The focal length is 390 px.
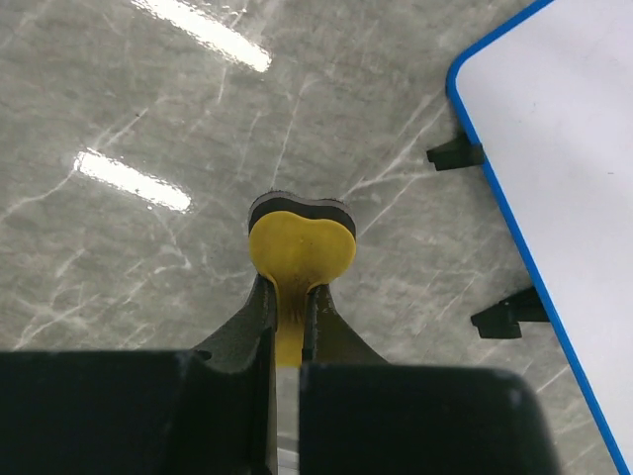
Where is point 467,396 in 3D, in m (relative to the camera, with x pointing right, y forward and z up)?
(0.012, 0.031, -0.013)

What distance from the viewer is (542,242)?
260 millimetres

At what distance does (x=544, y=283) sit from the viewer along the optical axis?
0.264m

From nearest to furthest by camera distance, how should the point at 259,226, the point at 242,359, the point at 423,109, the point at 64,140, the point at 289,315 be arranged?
the point at 242,359 < the point at 289,315 < the point at 259,226 < the point at 64,140 < the point at 423,109

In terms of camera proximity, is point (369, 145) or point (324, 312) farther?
point (369, 145)

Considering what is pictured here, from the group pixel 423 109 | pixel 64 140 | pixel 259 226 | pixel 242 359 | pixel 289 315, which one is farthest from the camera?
pixel 423 109

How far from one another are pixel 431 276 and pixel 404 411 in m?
0.291

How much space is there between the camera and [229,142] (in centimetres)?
24.4

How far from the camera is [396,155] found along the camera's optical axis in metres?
0.269

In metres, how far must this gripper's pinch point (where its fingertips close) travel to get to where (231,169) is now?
0.128

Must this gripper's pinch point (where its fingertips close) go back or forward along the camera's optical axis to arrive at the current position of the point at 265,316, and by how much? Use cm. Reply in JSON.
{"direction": "back", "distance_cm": 4.8}

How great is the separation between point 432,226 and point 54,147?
0.255 metres

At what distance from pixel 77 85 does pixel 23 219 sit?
0.291ft

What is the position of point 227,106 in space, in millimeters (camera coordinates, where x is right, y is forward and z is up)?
(-53, 237, 82)

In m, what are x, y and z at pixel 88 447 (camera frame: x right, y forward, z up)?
(-0.017, 0.029, -0.016)

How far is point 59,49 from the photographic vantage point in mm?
211

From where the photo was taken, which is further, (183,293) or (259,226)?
(183,293)

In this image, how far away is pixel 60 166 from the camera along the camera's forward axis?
9.04 inches

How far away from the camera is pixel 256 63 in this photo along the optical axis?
23.2 centimetres

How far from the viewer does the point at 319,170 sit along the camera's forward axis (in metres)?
0.262

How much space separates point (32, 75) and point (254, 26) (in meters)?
0.127

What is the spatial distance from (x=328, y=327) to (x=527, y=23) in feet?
0.871

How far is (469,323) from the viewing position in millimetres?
331

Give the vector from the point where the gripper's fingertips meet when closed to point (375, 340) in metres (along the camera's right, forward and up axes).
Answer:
(0.055, 0.168, -0.065)

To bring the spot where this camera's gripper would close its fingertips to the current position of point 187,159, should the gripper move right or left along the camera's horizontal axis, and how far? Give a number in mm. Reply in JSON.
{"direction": "left", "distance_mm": 74}

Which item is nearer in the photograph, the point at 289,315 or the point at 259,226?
the point at 289,315

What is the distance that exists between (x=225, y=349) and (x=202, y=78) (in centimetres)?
19.8
